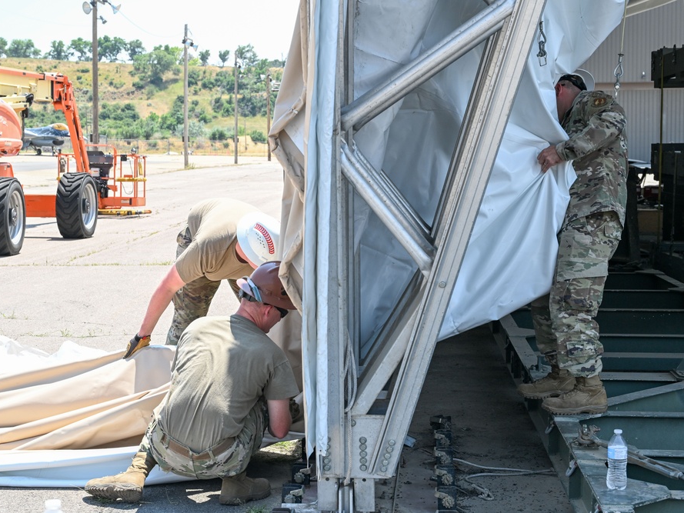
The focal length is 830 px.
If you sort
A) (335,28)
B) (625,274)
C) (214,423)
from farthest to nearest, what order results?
(625,274), (214,423), (335,28)

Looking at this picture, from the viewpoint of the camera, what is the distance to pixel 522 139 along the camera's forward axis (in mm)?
4064

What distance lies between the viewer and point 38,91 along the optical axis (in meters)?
16.0

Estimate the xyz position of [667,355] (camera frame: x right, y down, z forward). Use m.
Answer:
(2.08, 0.63, 5.36)

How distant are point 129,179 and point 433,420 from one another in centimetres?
1453

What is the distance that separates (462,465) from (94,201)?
469 inches

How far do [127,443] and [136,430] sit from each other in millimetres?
128

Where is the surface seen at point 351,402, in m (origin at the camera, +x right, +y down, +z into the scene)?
(0.04, 0.63, 3.58)

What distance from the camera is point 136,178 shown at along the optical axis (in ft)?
60.5

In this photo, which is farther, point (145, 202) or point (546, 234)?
point (145, 202)

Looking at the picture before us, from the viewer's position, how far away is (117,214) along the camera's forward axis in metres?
18.5

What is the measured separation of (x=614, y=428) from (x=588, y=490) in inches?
28.6

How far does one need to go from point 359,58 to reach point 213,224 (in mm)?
1923

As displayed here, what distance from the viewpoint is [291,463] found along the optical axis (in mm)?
4543

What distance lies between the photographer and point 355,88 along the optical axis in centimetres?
351

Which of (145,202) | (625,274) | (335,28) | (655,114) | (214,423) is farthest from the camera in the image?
(145,202)

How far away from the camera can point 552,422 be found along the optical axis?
432 cm

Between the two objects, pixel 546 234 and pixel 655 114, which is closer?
pixel 546 234

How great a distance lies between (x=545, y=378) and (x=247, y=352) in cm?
176

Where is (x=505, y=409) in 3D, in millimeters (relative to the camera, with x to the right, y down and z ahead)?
(1093, 1021, 5580)

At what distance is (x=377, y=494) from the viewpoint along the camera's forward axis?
4.06 metres

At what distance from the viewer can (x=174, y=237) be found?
1488 cm
